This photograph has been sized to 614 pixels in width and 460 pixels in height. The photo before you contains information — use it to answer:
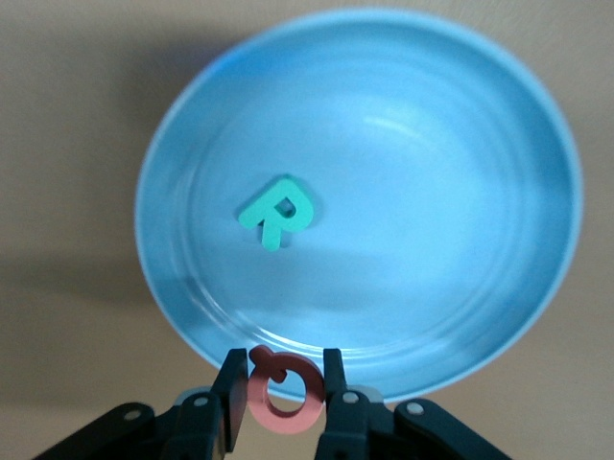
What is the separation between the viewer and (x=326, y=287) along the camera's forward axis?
0.199 metres

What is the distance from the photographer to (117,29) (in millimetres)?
149

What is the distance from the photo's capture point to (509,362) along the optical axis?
0.225 m

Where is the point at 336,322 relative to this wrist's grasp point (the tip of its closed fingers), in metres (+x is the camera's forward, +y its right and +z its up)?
(0.044, 0.026, 0.009)

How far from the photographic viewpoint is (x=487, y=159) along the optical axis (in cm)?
16.5

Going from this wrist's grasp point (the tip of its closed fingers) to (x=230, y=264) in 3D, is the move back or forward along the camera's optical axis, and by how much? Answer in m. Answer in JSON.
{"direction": "forward", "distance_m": 0.030}

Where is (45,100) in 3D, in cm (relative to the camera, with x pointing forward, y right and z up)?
(16.1, -11.6, 5.8)

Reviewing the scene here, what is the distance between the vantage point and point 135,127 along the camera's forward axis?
166mm

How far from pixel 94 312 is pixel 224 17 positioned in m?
0.174

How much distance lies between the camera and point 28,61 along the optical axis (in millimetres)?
154

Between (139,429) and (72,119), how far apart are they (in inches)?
5.35

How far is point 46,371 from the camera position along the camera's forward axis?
23.5 centimetres

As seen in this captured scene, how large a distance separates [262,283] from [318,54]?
0.115 metres

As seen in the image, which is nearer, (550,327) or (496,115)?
(496,115)

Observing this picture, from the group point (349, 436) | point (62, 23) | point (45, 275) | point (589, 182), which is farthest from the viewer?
point (45, 275)

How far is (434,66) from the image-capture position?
146 mm

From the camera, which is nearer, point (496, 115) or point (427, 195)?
point (496, 115)

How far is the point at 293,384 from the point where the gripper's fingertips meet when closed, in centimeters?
5.0

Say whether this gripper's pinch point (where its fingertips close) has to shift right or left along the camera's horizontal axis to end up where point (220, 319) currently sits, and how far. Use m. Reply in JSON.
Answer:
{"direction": "left", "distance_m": 0.038}

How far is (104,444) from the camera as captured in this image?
0.095 meters

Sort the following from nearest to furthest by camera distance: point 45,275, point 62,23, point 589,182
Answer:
point 62,23 → point 589,182 → point 45,275

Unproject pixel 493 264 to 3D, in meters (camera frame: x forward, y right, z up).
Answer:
(0.187, 0.093, -0.016)

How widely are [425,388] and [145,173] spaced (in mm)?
179

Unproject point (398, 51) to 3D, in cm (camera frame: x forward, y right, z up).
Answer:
(14.3, 3.5, 7.0)

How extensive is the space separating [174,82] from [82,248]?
103 millimetres

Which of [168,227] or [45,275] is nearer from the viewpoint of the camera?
[168,227]

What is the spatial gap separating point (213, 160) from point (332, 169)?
0.178 ft
